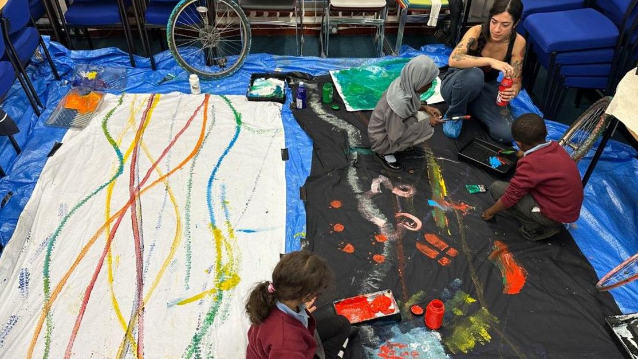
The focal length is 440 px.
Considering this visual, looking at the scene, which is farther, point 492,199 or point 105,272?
point 492,199

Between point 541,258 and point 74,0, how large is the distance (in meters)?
4.28

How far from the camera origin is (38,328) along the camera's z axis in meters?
2.10

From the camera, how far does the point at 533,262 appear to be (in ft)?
8.04

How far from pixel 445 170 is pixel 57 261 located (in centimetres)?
242

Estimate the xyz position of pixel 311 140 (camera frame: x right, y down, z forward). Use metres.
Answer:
(-0.05, -0.29, 3.25)

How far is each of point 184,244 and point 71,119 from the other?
5.26 ft

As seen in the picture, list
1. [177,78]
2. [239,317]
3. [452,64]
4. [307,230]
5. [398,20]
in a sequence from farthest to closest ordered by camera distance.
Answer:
[398,20], [177,78], [452,64], [307,230], [239,317]

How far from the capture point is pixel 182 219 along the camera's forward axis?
263 centimetres

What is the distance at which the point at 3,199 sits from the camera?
2692 mm

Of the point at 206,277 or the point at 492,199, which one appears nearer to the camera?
the point at 206,277

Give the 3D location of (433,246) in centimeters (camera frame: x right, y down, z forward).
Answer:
(66, 39, 253)

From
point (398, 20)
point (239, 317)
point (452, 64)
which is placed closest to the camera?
point (239, 317)

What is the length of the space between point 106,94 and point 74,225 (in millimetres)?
1438

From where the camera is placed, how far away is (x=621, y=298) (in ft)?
7.47

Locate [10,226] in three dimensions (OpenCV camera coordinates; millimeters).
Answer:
(-1785, 270, 2562)

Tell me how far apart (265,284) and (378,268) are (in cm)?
102

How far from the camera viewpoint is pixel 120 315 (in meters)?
2.17

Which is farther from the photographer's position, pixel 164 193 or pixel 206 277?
pixel 164 193

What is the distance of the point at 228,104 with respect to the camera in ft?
11.7

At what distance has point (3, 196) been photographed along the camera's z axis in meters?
2.71

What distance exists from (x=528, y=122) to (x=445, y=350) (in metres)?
1.22

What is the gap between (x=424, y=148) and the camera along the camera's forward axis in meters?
3.22
